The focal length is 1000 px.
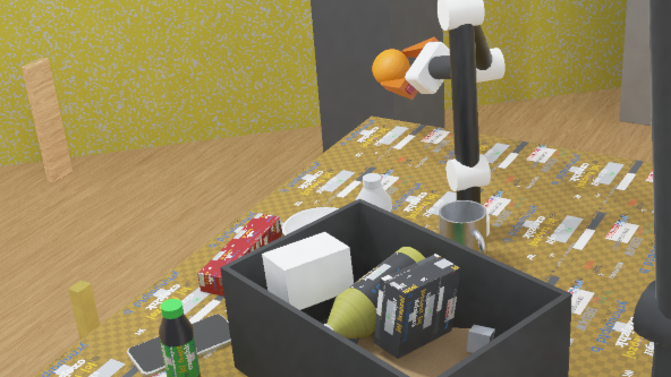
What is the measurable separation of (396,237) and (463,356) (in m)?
0.230

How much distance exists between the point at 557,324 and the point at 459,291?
7.16 inches

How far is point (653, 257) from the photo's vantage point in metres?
1.618

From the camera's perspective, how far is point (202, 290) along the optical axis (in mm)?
1614

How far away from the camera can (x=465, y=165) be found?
1.644 metres

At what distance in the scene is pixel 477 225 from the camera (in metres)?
1.573

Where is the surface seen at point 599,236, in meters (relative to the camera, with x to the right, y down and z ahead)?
(0.436, 0.079, 1.687)

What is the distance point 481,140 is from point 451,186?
0.396m

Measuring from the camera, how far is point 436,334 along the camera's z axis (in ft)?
4.333

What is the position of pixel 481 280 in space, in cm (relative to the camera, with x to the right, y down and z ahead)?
(19.4, 12.3, 135.0)

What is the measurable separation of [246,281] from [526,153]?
2.770 feet

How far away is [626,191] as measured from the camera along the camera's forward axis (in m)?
1.815

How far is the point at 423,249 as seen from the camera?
1419 mm

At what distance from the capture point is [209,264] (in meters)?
1.621

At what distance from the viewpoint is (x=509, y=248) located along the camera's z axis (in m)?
1.671

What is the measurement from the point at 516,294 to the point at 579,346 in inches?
7.15

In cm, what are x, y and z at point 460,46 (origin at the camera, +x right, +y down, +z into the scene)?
(19.4, -21.9, 156.7)
